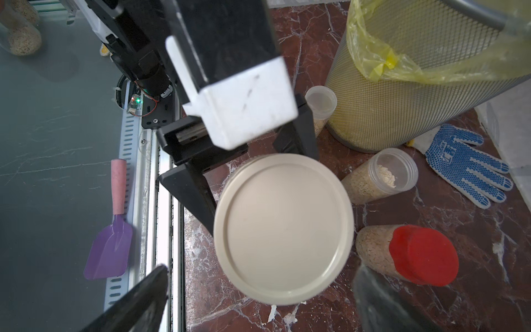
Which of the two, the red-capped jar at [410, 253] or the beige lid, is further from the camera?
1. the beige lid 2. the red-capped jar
2
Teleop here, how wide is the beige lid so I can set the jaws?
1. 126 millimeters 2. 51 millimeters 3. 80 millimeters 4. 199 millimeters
3
